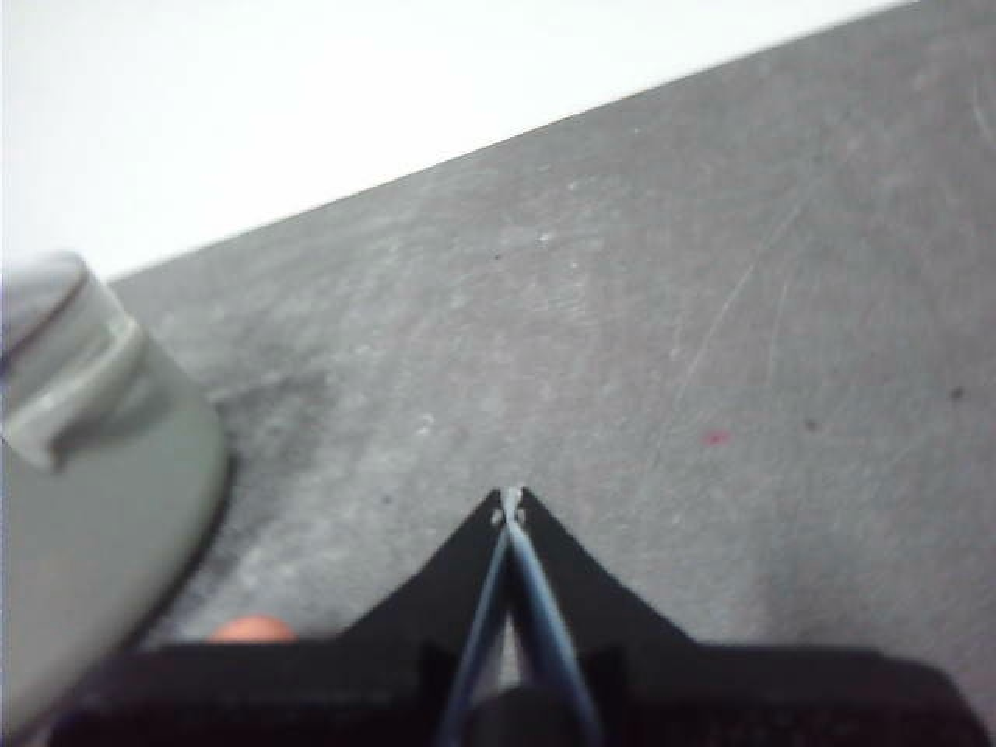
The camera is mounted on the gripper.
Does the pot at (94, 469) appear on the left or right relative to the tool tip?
left

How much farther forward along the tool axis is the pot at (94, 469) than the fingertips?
about 145mm

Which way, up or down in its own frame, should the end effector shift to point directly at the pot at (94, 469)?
down

